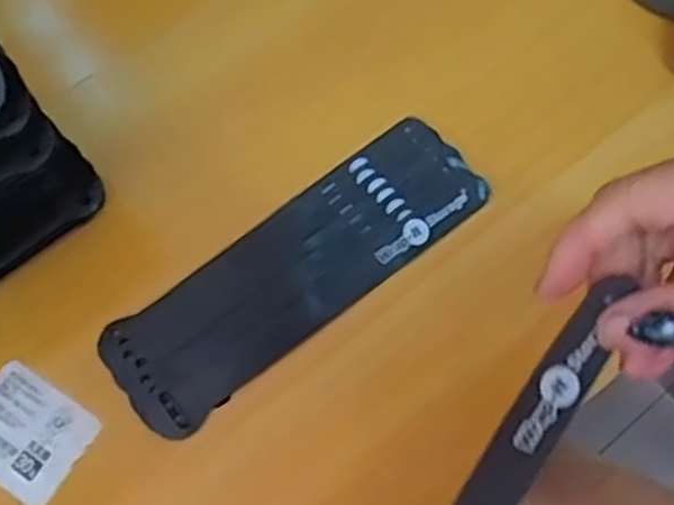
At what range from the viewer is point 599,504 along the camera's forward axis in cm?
42.4

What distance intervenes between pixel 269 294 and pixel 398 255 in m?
0.07

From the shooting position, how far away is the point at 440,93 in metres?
0.51

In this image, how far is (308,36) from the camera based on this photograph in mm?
544

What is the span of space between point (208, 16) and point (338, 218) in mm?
222

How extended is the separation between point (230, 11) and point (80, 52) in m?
0.10

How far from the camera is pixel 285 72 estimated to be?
544 mm

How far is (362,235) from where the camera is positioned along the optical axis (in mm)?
410

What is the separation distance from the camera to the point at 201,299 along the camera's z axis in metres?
0.41

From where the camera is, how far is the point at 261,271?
411 mm

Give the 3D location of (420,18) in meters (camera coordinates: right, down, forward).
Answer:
(0.054, -0.151, 0.521)

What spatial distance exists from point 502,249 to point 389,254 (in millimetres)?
77

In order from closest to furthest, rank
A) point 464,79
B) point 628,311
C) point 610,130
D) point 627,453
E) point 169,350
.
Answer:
1. point 628,311
2. point 169,350
3. point 610,130
4. point 464,79
5. point 627,453

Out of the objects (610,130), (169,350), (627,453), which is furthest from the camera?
(627,453)

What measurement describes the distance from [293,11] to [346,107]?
0.08m

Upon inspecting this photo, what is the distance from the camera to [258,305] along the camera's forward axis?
0.41 m

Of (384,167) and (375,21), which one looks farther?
(375,21)

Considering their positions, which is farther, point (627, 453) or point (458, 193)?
point (627, 453)

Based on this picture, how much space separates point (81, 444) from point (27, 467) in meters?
0.03

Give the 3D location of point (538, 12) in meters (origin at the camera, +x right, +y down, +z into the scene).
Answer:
(0.122, -0.145, 0.488)

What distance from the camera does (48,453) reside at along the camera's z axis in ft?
1.26

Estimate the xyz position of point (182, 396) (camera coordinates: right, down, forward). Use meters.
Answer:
(-0.073, 0.068, 0.386)
